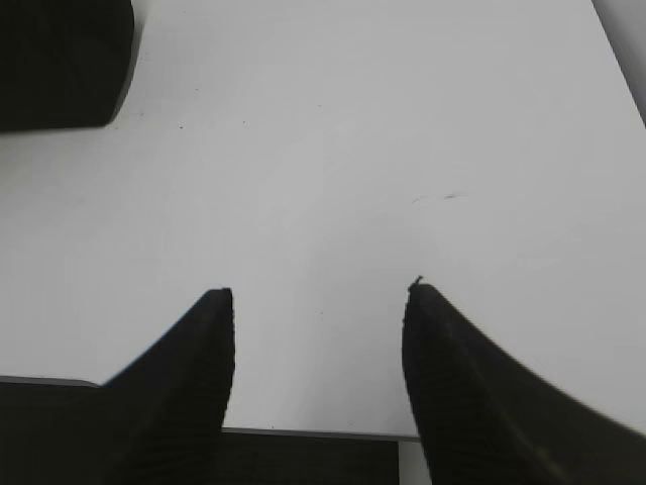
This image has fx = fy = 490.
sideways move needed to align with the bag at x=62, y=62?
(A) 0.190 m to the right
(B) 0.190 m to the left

B

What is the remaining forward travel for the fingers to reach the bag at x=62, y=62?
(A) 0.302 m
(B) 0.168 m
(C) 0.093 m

A

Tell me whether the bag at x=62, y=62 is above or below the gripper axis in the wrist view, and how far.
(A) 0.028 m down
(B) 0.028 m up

B

